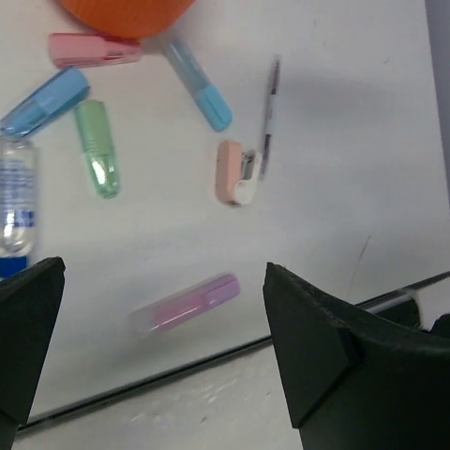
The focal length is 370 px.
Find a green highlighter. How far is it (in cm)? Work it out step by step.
Pixel: (89, 112)
Edges: (87, 100), (108, 198)
Apparent size = √((108 − 87)² + (198 − 100)²) = 100 px
Real size ≈ 8.5 cm
Depth = focal length × real size / apparent size = 370 × 8.5 / 100 = 31.4 cm
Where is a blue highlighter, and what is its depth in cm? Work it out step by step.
Pixel: (206, 96)
Edges: (169, 37), (226, 127)
Apparent size = √((226 − 169)² + (127 − 37)²) = 107 px
Real size ≈ 10.3 cm
Depth = focal length × real size / apparent size = 370 × 10.3 / 107 = 35.6 cm
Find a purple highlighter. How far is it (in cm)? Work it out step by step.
Pixel: (169, 313)
Edges: (134, 328), (239, 284)
Apparent size = √((239 − 134)² + (328 − 284)²) = 114 px
Real size ≈ 11.6 cm
Depth = focal length × real size / apparent size = 370 × 11.6 / 114 = 37.6 cm
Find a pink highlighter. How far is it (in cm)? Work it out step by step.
Pixel: (70, 49)
Edges: (49, 50), (141, 50)
Apparent size = 141 − 49 = 92 px
Real size ≈ 8.4 cm
Depth = focal length × real size / apparent size = 370 × 8.4 / 92 = 33.8 cm
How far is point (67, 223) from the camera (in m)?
0.32
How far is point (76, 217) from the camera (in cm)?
31.8
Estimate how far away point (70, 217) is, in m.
0.32
